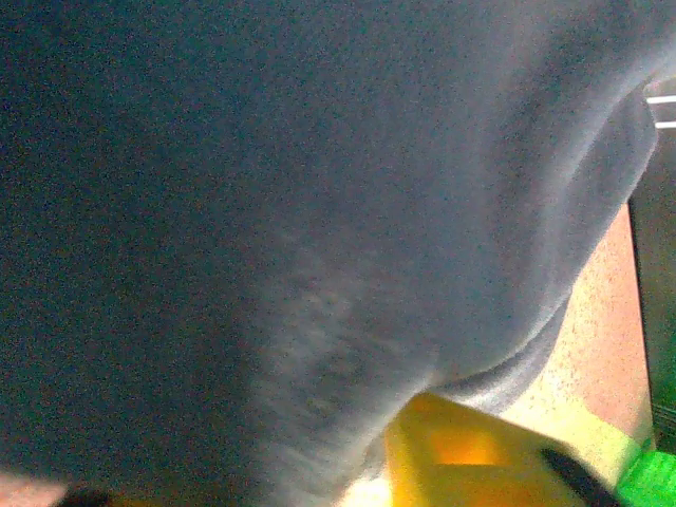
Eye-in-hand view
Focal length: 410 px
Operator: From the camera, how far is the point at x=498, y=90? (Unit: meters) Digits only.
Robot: 0.133
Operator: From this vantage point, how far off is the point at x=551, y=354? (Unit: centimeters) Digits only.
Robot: 24.5
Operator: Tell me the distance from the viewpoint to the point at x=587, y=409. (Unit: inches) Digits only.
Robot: 13.2
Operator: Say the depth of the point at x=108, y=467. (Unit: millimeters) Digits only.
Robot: 78
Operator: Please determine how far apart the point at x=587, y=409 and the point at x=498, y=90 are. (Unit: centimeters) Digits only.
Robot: 31.2
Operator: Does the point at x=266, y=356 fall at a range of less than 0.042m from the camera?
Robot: no
